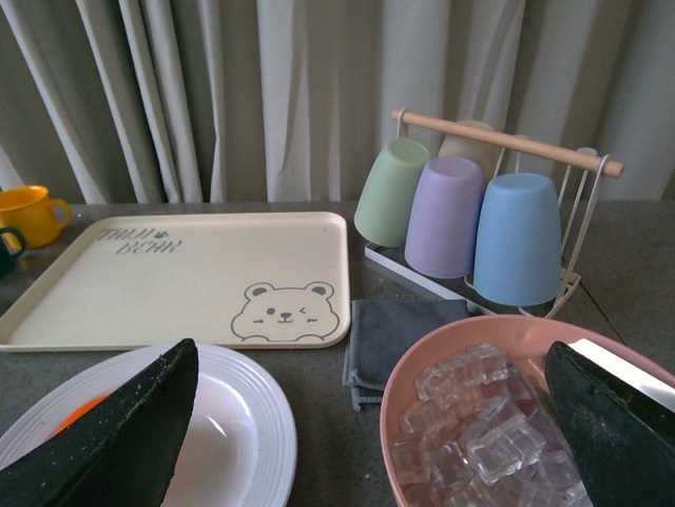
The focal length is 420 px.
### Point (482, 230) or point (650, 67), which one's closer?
point (482, 230)

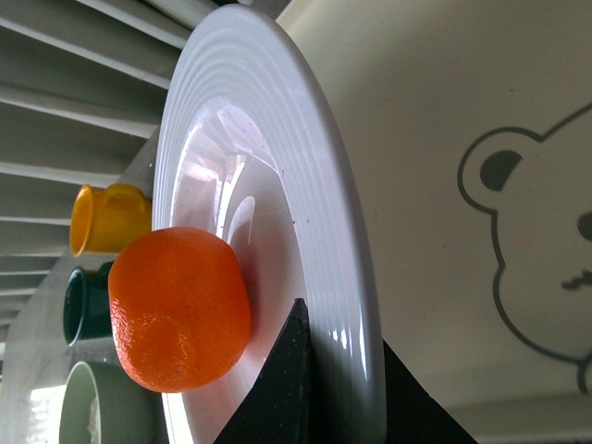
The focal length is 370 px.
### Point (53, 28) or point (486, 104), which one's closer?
point (486, 104)

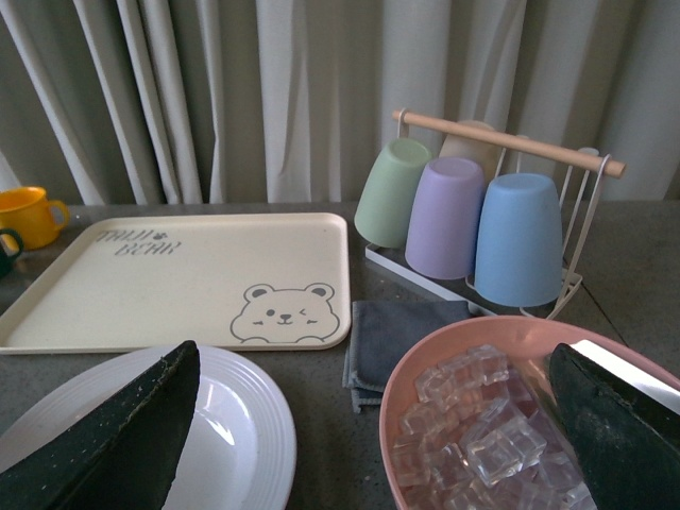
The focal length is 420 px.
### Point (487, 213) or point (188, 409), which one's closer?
point (188, 409)

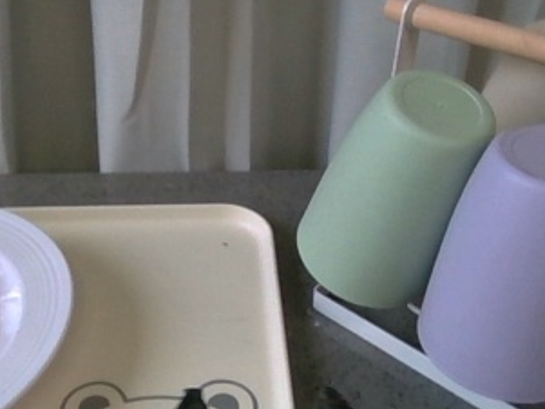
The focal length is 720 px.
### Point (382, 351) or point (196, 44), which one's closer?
point (382, 351)

